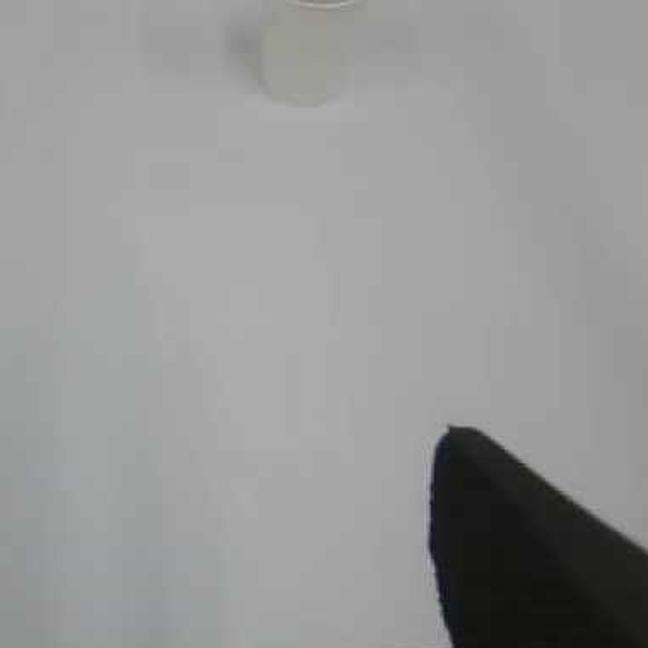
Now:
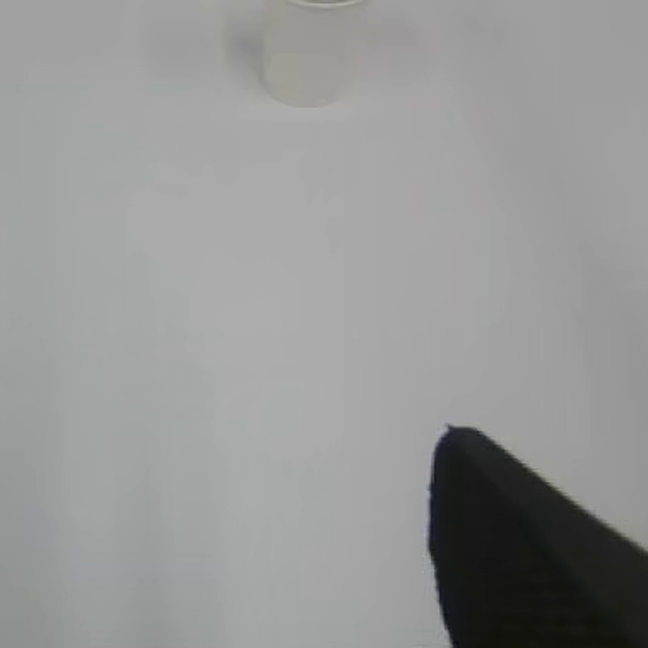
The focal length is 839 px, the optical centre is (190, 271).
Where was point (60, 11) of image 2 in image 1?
[59, 11]
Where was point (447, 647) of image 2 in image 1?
[447, 647]
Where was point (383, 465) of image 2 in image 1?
[383, 466]
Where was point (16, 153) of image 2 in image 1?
[15, 153]
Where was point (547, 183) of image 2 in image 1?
[546, 184]
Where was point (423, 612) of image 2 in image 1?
[423, 613]
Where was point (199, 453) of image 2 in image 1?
[198, 454]
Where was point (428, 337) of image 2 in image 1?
[427, 337]
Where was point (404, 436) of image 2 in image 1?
[403, 437]
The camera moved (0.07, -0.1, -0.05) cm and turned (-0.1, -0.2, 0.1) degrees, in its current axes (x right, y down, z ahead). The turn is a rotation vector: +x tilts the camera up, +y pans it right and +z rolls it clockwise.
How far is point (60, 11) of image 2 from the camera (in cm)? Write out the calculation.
Match in image 1: (59, 11)
Lens distortion: small
With the camera's turn undone = (59, 11) rotated by (0.1, 0.2, -0.1) degrees = (61, 10)
Parallax in x = 61 - 60 = 1 px, too small to triangulate
Estimated depth ≈ 58.9 cm
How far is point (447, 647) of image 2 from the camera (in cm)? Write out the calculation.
Match in image 1: (447, 647)
Lens distortion: small
With the camera's turn undone = (447, 647) rotated by (0.1, 0.2, -0.1) degrees = (451, 645)
Parallax in x = 451 - 447 = 4 px, too small to triangulate
Estimated depth ≈ 33.0 cm
